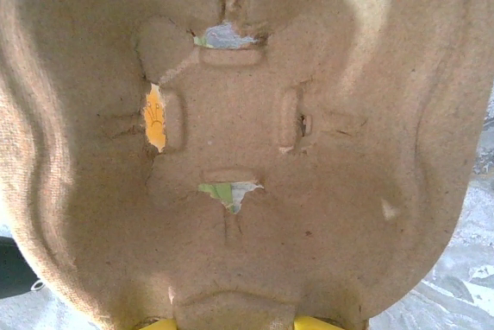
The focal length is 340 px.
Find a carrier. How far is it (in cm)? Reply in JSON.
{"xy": [231, 155], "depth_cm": 10.7}
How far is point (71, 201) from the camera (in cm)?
7.7
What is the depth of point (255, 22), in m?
0.092
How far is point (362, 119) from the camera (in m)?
0.089
